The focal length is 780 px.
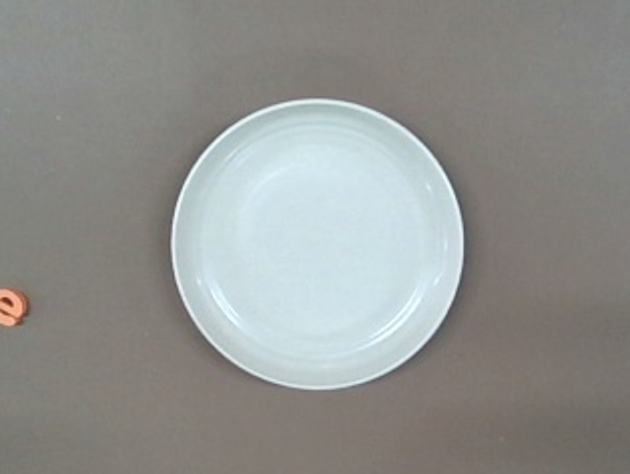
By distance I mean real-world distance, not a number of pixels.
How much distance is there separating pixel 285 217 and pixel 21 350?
0.716 ft

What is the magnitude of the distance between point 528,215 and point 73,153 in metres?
0.32

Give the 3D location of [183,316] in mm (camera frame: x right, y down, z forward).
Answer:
(-95, 58, 563)

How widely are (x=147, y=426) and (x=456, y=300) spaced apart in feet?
0.81

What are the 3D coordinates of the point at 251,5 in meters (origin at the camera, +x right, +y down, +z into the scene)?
(-0.041, -0.152, 0.535)

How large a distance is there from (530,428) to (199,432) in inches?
9.80

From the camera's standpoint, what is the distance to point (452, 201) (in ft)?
1.73

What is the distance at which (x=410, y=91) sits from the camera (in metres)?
0.54

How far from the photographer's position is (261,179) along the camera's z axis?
1.784 ft

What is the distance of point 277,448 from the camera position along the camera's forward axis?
22.60 inches

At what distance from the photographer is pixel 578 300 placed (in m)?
0.56

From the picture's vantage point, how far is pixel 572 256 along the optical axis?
55.2 centimetres

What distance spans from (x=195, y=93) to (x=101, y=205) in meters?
0.10

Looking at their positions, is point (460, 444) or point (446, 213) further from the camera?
point (460, 444)

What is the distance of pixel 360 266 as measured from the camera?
550mm

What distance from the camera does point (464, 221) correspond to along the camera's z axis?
0.55 m

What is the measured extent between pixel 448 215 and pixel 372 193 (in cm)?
5.5

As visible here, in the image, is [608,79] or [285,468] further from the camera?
[285,468]

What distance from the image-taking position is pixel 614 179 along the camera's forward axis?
545 millimetres

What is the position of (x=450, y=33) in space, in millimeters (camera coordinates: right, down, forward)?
(91, -136, 535)

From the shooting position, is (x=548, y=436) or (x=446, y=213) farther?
(x=548, y=436)
